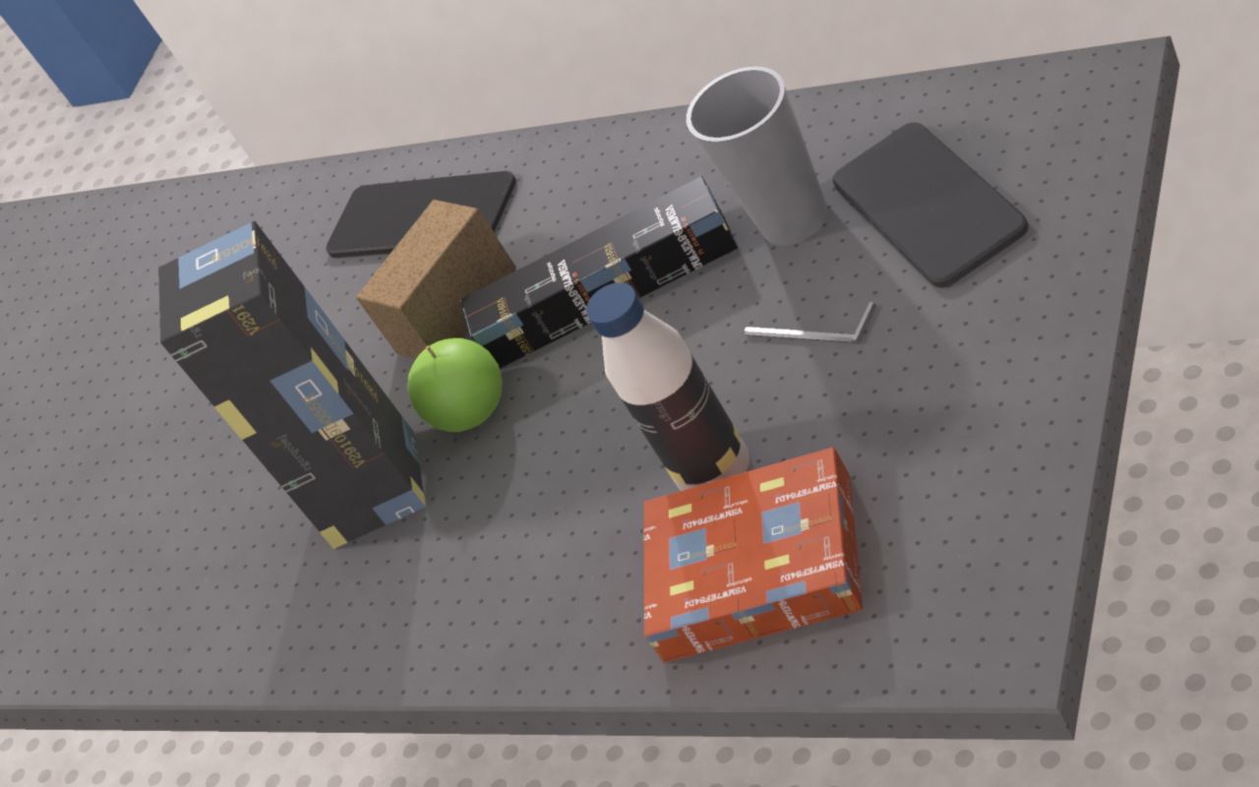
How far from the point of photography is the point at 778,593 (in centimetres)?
120.0

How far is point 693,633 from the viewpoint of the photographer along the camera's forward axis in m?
1.219

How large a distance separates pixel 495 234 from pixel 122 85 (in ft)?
6.055

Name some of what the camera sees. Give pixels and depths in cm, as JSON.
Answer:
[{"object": "box", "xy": [749, 556], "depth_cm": 122.7}, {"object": "phone", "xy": [403, 203], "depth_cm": 162.3}]

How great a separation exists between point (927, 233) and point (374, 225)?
1.488ft

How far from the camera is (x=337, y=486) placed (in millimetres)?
1381

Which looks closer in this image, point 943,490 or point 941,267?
point 943,490

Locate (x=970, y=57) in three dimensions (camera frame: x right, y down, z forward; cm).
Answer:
(29.2, -28.7, 186.3)

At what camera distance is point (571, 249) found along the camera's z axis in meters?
1.457

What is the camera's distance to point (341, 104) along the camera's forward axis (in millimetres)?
2121

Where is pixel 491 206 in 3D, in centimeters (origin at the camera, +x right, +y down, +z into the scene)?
(-10.0, -13.6, 157.5)

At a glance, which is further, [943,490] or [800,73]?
[800,73]

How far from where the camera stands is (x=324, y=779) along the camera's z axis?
2171 mm

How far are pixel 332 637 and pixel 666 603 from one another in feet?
0.818

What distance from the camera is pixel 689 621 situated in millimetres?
1214

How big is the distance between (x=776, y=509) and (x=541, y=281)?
0.287 metres

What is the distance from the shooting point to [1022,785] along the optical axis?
1837mm

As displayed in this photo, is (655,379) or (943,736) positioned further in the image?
(655,379)
